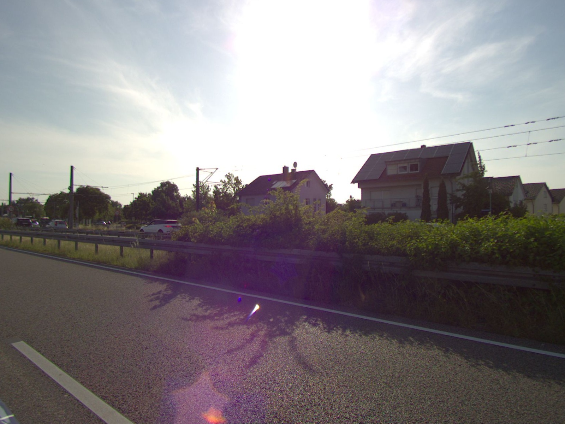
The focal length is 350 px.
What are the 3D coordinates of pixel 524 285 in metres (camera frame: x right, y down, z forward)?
(3.32, 0.98, 5.11)

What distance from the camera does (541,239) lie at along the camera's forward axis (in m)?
4.92

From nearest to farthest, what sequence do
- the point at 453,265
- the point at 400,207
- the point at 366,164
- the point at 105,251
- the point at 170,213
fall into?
1. the point at 453,265
2. the point at 105,251
3. the point at 400,207
4. the point at 366,164
5. the point at 170,213

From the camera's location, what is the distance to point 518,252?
16.4 feet

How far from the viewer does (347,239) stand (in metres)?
6.89

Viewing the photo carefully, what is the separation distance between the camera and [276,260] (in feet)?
24.6

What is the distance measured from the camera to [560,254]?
476cm

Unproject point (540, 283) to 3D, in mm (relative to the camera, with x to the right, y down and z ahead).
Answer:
(3401, 913, 4919)

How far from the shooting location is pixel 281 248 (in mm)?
7419

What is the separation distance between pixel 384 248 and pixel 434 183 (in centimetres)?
3616

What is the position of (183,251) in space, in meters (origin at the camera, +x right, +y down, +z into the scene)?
(-2.71, 1.04, 9.47)

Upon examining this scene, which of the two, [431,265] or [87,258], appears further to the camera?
[87,258]

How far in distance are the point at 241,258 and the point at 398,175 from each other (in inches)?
1436

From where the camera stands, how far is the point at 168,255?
10900 millimetres

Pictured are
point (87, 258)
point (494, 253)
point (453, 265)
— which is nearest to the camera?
point (494, 253)

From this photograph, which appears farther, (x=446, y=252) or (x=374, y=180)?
(x=374, y=180)

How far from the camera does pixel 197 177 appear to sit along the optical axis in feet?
117

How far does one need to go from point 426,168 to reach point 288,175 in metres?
22.1

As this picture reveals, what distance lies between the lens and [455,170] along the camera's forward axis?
37387 mm

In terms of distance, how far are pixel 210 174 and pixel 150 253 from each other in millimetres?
26010

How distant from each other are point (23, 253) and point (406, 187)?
37.5 m

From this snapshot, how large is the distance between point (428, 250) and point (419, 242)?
0.62 ft
